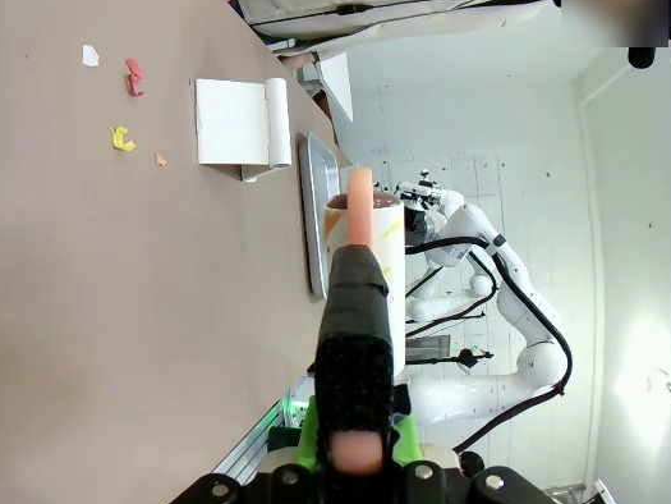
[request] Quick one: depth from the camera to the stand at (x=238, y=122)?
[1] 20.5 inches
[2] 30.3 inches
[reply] [1]
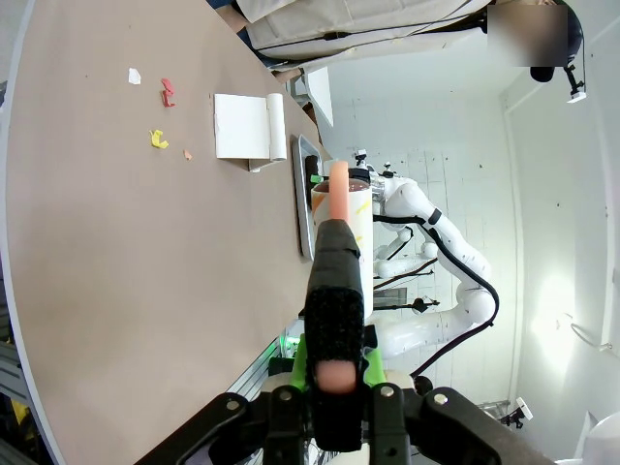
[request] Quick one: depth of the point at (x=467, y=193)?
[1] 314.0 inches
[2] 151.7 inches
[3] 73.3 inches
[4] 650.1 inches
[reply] [2]
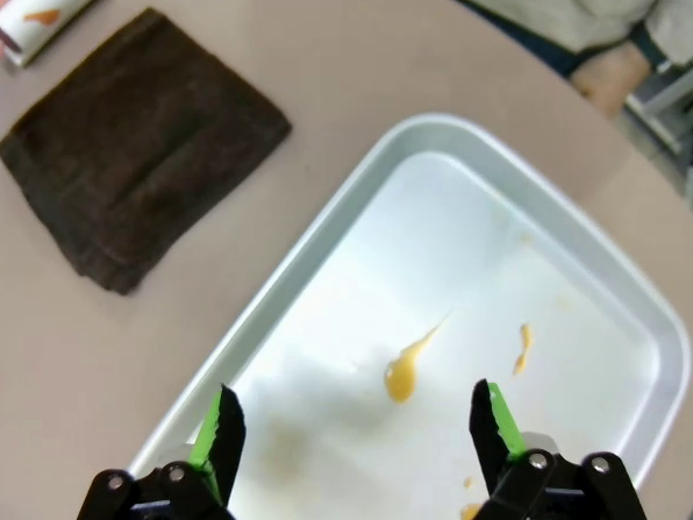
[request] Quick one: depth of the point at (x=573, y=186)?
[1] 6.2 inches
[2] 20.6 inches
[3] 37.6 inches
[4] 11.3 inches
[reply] [4]
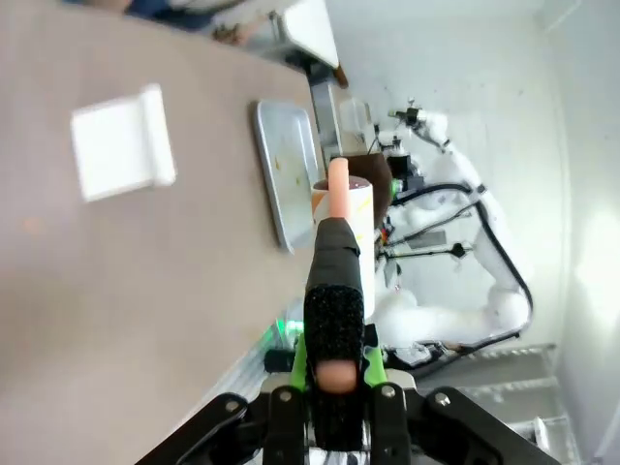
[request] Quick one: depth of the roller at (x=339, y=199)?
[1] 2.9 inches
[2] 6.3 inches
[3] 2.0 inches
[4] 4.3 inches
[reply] [2]
